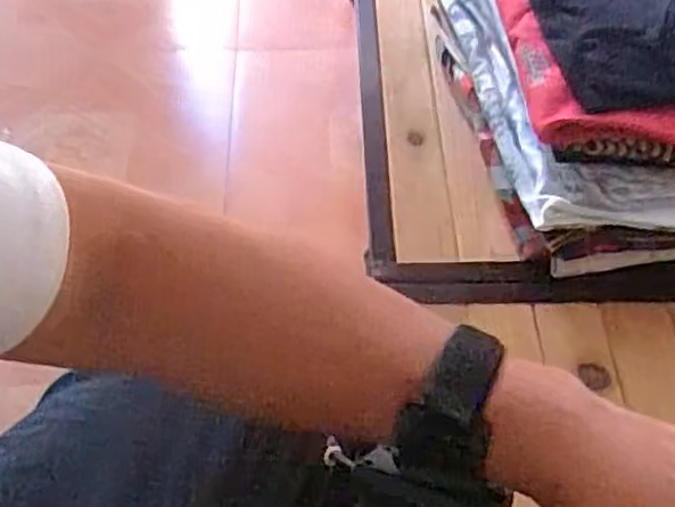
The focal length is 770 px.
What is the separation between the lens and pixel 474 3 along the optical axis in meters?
0.69

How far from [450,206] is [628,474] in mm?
363

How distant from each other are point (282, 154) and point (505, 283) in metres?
0.83

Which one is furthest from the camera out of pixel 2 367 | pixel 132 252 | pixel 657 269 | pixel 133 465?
pixel 2 367

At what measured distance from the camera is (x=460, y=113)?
2.256ft

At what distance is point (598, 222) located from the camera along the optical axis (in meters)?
0.55

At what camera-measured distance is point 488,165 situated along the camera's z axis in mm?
631

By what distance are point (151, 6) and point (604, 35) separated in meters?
1.06

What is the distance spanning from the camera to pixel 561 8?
1.839ft

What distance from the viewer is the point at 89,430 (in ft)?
1.49

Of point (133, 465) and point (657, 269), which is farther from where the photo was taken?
point (657, 269)

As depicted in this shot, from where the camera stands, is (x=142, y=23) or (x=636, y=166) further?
(x=142, y=23)

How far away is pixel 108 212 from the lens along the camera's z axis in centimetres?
32.3

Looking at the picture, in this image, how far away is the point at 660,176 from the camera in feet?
1.76

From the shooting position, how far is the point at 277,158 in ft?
4.54

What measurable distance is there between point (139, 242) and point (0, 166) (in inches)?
2.53

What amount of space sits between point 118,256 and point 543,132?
30.3 cm

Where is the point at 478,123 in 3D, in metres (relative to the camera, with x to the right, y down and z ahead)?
(0.122, -0.112, 0.663)

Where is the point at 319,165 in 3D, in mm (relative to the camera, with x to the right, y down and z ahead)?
(-31, -156, 1362)

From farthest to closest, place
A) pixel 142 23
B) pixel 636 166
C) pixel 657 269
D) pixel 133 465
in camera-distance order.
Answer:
pixel 142 23
pixel 657 269
pixel 636 166
pixel 133 465

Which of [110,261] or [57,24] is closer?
[110,261]

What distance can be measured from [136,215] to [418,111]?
43.3 cm

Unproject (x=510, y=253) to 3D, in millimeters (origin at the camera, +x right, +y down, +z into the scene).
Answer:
(136, 0, 605)
